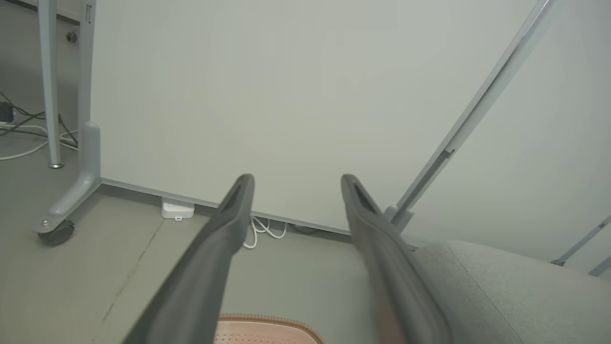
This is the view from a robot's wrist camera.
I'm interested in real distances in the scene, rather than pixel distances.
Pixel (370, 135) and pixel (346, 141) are 3.0 in apart.
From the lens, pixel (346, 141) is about 27.6 in away.
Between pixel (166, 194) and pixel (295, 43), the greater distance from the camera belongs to pixel (166, 194).
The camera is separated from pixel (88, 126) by 22.6 in.
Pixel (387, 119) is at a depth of 26.9 in.
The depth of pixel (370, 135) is 27.6 in.
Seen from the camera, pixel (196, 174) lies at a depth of 27.1 in.
